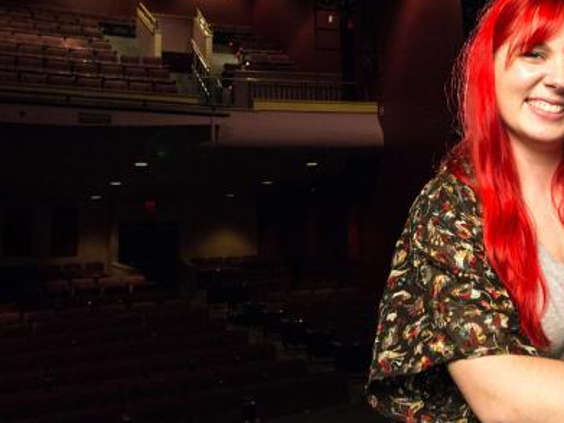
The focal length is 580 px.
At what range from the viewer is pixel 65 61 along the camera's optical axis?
10.7 m

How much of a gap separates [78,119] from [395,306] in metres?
8.76

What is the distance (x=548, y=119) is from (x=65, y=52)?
38.1 ft

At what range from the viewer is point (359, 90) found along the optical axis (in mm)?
10437

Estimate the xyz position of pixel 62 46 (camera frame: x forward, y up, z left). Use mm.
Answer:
(11811, 3128, 4061)

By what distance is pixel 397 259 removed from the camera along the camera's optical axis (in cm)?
87

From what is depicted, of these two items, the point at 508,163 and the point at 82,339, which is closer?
the point at 508,163

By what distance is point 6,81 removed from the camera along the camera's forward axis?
9439 mm

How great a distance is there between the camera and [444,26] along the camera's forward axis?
7451 mm

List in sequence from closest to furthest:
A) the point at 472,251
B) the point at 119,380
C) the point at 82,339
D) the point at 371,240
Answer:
the point at 472,251 → the point at 119,380 → the point at 82,339 → the point at 371,240

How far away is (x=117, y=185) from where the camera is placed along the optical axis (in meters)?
13.3

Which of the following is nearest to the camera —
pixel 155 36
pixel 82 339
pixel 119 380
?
pixel 119 380

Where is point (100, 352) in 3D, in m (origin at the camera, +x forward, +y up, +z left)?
(6.77, -1.50, 1.90)

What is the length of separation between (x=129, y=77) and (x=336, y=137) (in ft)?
11.9

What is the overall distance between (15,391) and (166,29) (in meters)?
12.5

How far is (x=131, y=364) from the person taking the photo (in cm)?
640

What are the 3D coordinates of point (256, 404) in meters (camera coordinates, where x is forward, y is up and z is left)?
(5.60, -1.78, 0.21)

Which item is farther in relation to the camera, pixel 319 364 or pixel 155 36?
pixel 155 36

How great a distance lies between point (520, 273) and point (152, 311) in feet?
26.1

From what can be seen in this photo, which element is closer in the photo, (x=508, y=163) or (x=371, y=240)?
(x=508, y=163)

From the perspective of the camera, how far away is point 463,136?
0.99 meters

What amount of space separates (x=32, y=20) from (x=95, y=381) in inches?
419

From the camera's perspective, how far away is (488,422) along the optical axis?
0.68m
